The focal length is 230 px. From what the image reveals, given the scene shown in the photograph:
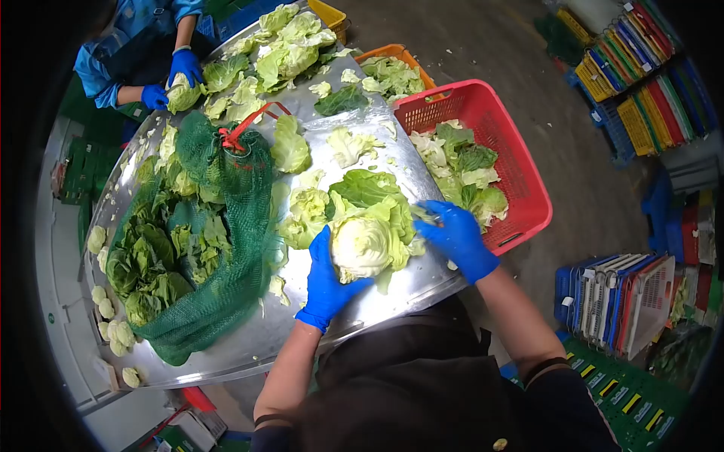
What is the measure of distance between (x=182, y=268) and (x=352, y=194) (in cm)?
55.5

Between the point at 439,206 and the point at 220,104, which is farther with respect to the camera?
the point at 220,104

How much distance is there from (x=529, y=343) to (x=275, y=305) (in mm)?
526

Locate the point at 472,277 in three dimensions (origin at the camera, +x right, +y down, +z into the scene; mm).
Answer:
(133, 72, 318)

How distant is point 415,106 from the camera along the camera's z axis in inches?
29.88

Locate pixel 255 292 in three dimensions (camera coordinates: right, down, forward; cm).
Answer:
(-29.4, 15.1, 47.2)

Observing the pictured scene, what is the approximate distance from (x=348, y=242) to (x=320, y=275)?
0.243ft

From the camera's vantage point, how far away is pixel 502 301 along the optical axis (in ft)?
0.962

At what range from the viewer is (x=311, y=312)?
14.48 inches

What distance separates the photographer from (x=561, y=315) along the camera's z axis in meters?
1.260

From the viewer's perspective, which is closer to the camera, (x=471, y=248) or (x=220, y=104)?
(x=471, y=248)

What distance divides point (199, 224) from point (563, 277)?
6.862 feet

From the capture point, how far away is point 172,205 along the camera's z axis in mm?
427

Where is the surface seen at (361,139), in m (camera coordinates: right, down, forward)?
(-0.045, -0.198, 0.490)

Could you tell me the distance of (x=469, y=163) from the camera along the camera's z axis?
90.0 centimetres

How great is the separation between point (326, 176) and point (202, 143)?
0.297 metres

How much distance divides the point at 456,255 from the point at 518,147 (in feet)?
2.162

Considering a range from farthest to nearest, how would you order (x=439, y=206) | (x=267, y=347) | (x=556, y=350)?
(x=267, y=347)
(x=439, y=206)
(x=556, y=350)

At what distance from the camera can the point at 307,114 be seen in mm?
524

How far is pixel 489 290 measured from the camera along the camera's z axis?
313 millimetres

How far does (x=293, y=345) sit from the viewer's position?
0.335 meters

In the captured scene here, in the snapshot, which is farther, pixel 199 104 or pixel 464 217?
pixel 199 104

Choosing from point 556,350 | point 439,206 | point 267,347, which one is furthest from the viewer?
point 267,347
